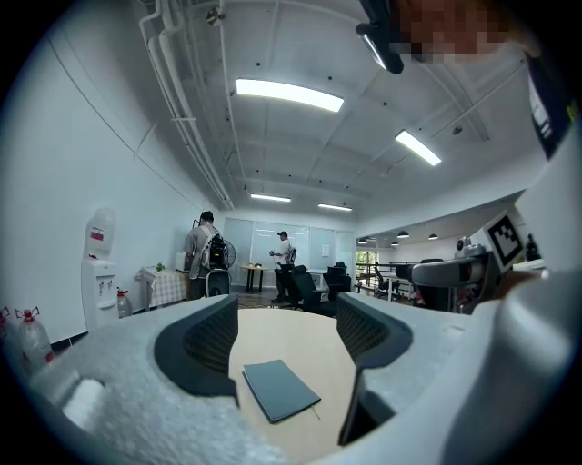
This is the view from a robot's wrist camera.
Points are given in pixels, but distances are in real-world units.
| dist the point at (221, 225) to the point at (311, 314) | 4.5 m |
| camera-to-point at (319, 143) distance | 2.9 m |
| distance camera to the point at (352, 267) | 5.3 m |
